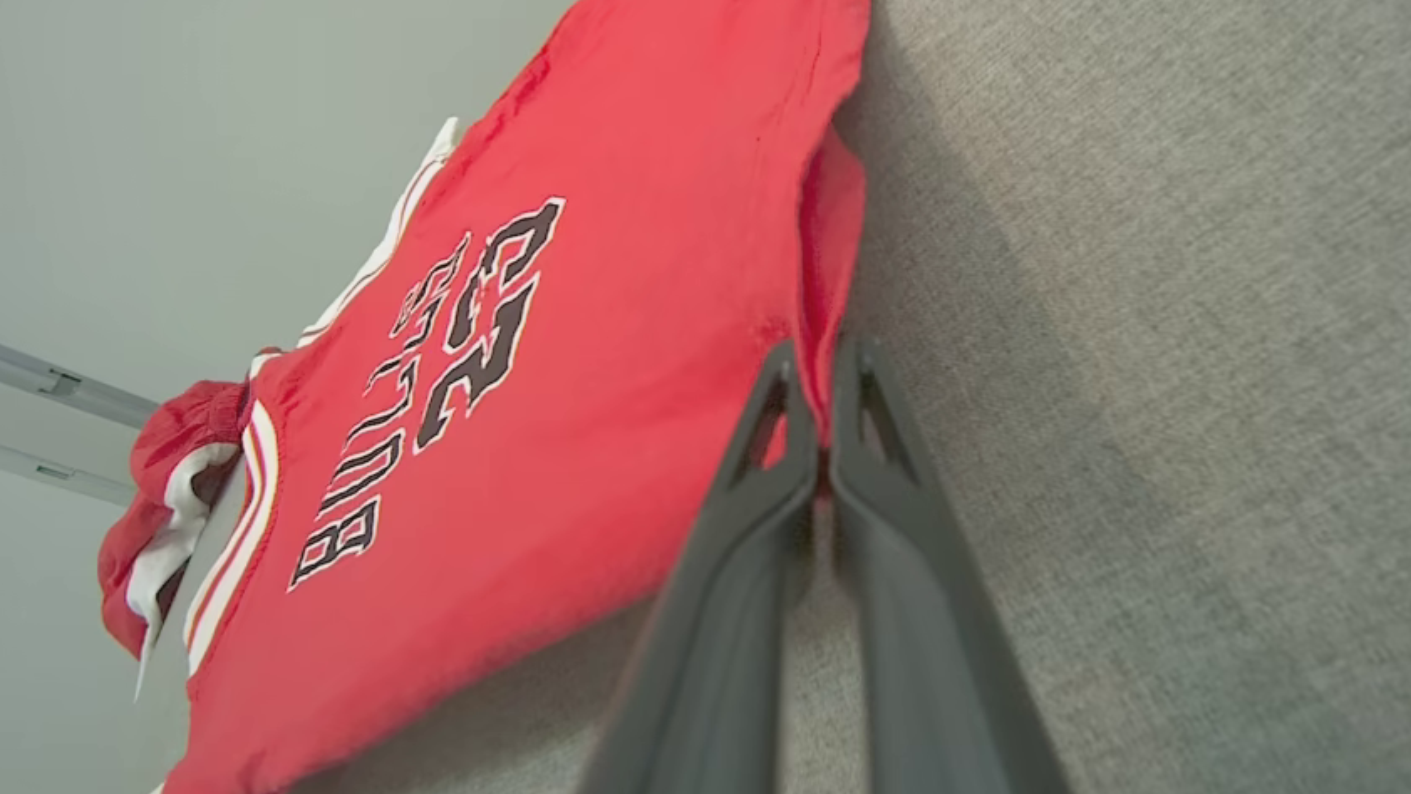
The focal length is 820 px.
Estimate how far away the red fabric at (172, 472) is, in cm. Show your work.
True size: about 17.8 cm
Endpoints: (104, 619), (214, 382)
Size in the image = sqrt((214 - 104)^2 + (619 - 382)^2) = 261 px
Depth = focal length * true size / size in the image = 820 * 17.8 / 261 = 55.9 cm
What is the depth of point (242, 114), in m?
0.762
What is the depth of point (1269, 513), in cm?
11.7
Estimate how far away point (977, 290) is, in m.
0.159
